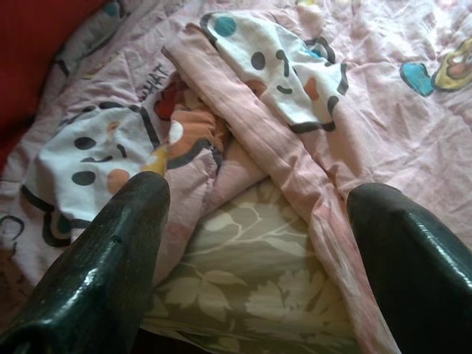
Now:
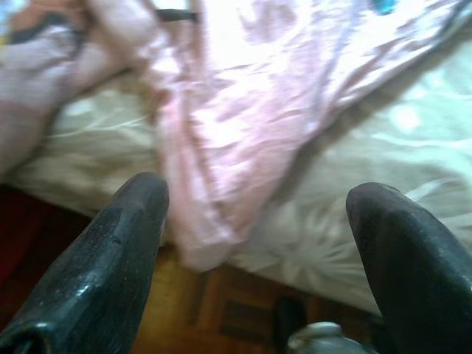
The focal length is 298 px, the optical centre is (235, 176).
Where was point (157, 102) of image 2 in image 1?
[308, 206]
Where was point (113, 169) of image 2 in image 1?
[257, 284]
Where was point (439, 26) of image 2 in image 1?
out of view
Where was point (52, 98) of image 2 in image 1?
[200, 214]
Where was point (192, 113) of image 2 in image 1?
hidden
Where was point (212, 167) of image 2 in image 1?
hidden
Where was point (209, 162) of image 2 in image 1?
hidden
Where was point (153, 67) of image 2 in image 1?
[299, 173]
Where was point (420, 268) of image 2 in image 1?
on the gripper
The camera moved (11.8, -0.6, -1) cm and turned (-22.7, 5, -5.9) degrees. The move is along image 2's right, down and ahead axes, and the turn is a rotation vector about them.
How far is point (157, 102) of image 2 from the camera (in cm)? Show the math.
Same point in image 1: (308, 206)
Lens distortion: small
With the camera's turn undone = (308, 206) rotated by (22.7, -5, 5.9) degrees = (285, 92)
Parallax in x = 285 − 157 = 128 px
Pixels from centre = 285 − 235 = 50 px
Depth = (focal length × move right − pixels from centre × move ahead) ÷ parallax = (298 × 11.8 − 50 × (-1)) ÷ 128 = (3516.4 − (-50)) ÷ 128 = 3566.4 ÷ 128 = 27.9 cm
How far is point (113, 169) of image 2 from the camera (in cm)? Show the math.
Same point in image 1: (257, 284)
Lens distortion: small
With the camera's turn undone = (257, 284) rotated by (22.7, -5, 5.9) degrees = (226, 162)
Parallax in x = 226 − 113 = 113 px
Pixels from centre = 226 − 235 = -9 px
Depth = (focal length × move right − pixels from centre × move ahead) ÷ parallax = (298 × 11.8 − (-9) × (-1)) ÷ 113 = (3516.4 − 9) ÷ 113 = 3507.4 ÷ 113 = 31.0 cm
